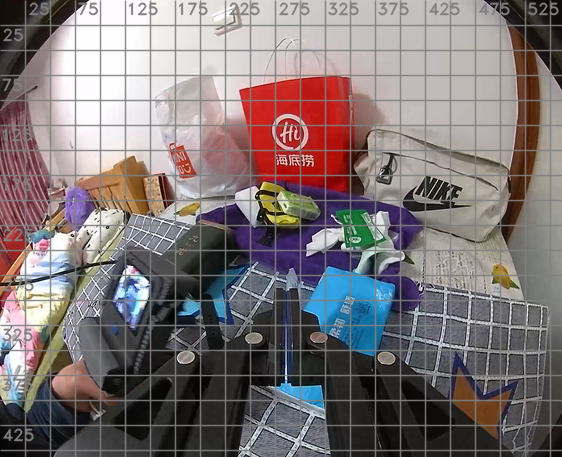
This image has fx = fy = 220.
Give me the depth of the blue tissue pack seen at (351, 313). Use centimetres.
20.1 centimeters from the camera.
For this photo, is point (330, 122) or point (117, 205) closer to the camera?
Going with point (330, 122).
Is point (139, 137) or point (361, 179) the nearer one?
Point (361, 179) is closer.
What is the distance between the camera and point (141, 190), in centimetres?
Around 87.6 centimeters.
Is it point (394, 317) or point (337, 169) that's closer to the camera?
It looks like point (394, 317) is nearer.
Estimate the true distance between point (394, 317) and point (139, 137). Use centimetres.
About 112.1 centimeters.
